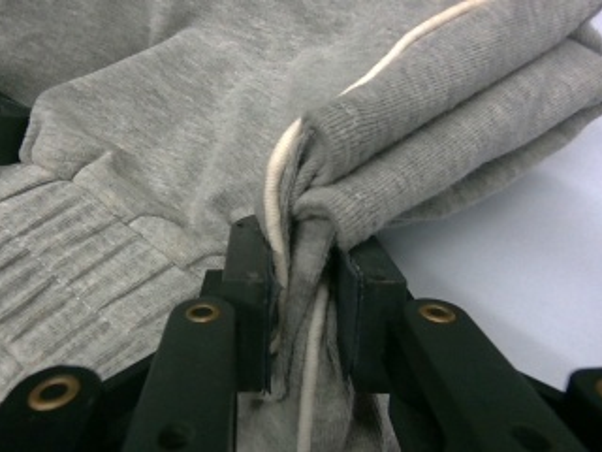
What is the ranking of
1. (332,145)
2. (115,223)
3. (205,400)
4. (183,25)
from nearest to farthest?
(205,400) → (332,145) → (115,223) → (183,25)

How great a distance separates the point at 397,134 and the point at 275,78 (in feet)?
0.182

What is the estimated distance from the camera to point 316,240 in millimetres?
76

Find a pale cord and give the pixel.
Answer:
[273, 187]

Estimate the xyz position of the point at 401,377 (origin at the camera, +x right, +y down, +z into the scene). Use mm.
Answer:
(16, 24, 67)

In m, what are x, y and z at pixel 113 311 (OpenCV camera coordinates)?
(-0.048, 0.022, 0.101)

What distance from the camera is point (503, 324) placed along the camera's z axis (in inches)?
4.99

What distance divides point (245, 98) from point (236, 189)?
0.030 metres

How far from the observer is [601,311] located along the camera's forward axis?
126mm

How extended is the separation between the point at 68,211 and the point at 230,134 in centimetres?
5.1

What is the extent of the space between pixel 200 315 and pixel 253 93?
2.97 inches

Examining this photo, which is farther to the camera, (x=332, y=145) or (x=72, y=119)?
(x=72, y=119)

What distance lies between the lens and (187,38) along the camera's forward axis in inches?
5.14

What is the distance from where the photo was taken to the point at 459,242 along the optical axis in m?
0.139

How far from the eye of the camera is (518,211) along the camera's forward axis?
0.141 metres

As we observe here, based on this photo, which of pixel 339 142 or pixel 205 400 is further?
pixel 339 142

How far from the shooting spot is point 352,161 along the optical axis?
0.073m

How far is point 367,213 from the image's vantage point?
7.3cm
